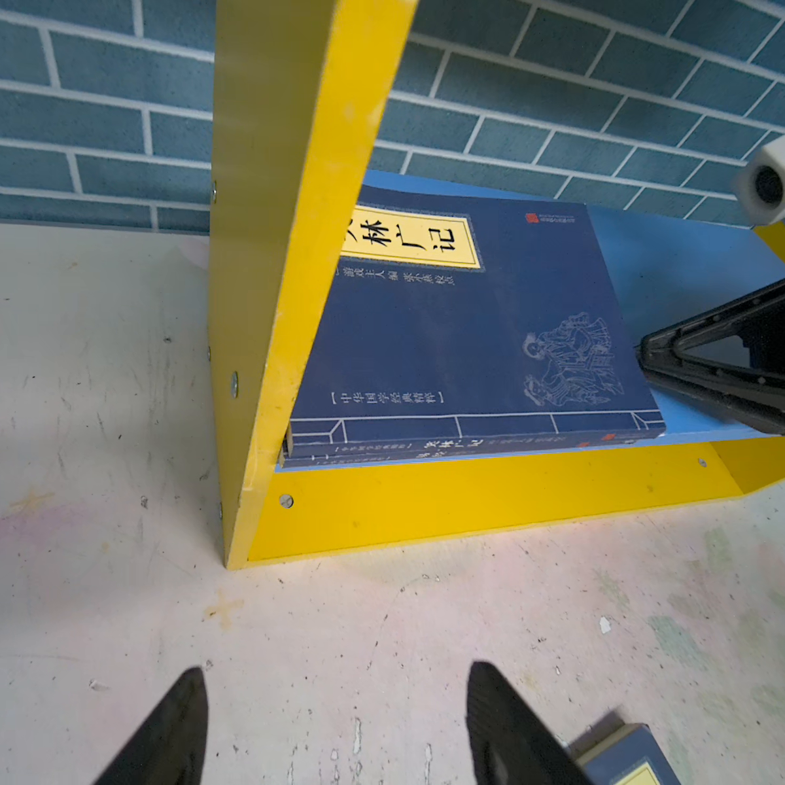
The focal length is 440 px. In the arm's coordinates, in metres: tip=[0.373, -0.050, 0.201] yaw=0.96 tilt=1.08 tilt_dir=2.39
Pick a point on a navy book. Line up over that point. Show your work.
Navy book: pixel (472, 352)
Spot straight below the gripper: (243, 726)
Error right in the image ≈ 0.071 m
Error up in the image ≈ 0.124 m
Image right, in the arm's axes = (cos(yaw), sin(yaw)) = (cos(0.96), sin(0.96)) = (0.574, 0.819)
Image up, in the arm's axes = (-sin(yaw), cos(yaw)) = (-0.819, 0.574)
Move = error right · image right + error up · image up = 0.071 · (0.574, 0.819) + 0.124 · (-0.819, 0.574) = (-0.061, 0.129) m
Goal = tip + move = (0.373, -0.050) + (-0.061, 0.129) = (0.312, 0.079) m
Distance to move = √((-0.061)² + 0.129²) = 0.143 m
Lined up before moving (within 0.02 m)? 0.143 ≥ 0.02, so no
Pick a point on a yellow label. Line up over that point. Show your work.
Yellow label: pixel (389, 235)
Spot straight below the gripper: (243, 726)
Error right in the image ≈ 0.031 m
Error up in the image ≈ 0.177 m
Image right, in the arm's axes = (cos(yaw), sin(yaw)) = (cos(0.96), sin(0.96)) = (0.574, 0.819)
Image up, in the arm's axes = (-sin(yaw), cos(yaw)) = (-0.819, 0.574)
Move = error right · image right + error up · image up = 0.031 · (0.574, 0.819) + 0.177 · (-0.819, 0.574) = (-0.127, 0.127) m
Goal = tip + move = (0.373, -0.050) + (-0.127, 0.127) = (0.246, 0.077) m
Distance to move = √((-0.127)² + 0.127²) = 0.180 m
Lined up before moving (within 0.02 m)? 0.180 ≥ 0.02, so no
